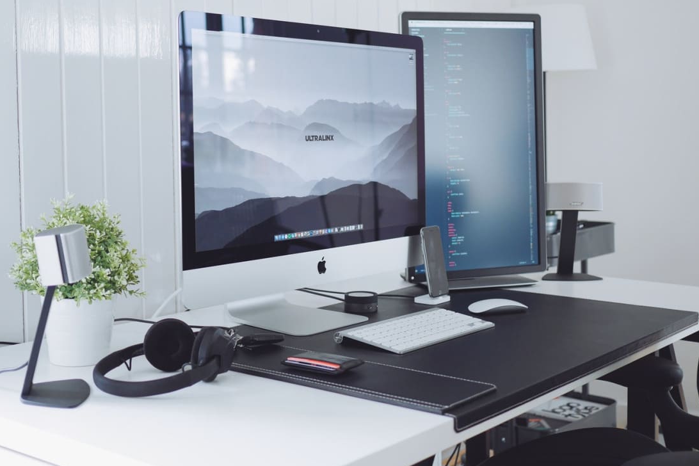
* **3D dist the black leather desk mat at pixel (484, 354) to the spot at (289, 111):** 0.52 metres
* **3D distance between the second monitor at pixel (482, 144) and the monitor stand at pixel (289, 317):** 0.63 metres
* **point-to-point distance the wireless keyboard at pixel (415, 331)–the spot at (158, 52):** 0.80 metres
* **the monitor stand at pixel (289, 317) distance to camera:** 1.99 metres
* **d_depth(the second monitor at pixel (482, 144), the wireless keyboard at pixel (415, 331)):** 0.54 metres
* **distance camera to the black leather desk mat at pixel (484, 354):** 1.75 metres
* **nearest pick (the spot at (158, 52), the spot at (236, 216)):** the spot at (236, 216)
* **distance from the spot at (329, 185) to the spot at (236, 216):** 0.22 metres
